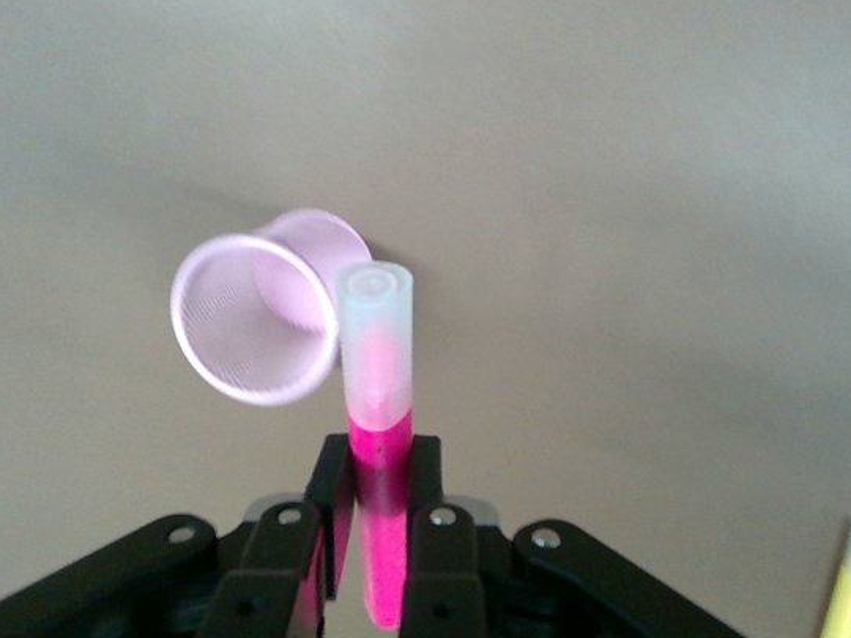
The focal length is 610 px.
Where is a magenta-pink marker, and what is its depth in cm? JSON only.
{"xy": [374, 290], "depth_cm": 12.0}
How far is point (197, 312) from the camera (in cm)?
33.9
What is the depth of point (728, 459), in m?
0.396
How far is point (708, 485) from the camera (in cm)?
40.3
